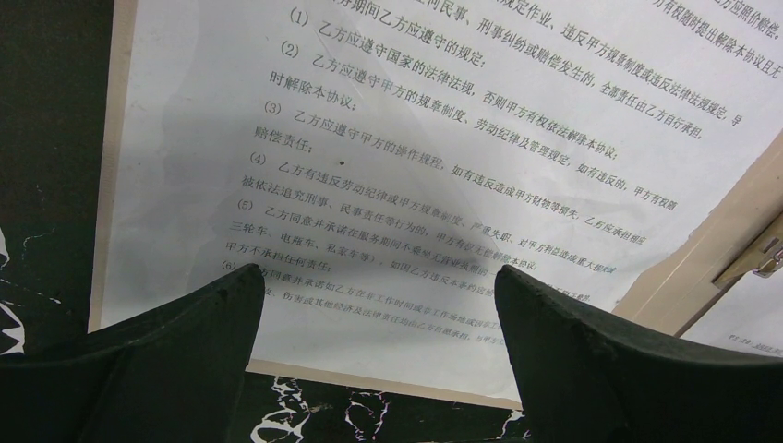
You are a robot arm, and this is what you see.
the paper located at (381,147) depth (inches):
5
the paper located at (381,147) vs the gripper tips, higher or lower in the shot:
higher
